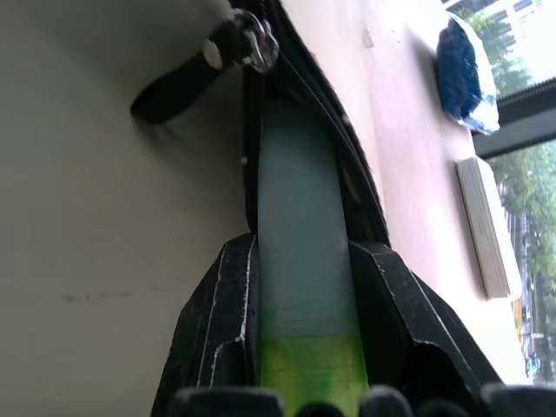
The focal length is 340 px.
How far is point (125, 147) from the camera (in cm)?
11.3
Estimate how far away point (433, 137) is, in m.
0.374
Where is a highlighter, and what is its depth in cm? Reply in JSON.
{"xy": [300, 261], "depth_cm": 8.7}
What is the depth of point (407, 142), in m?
0.311
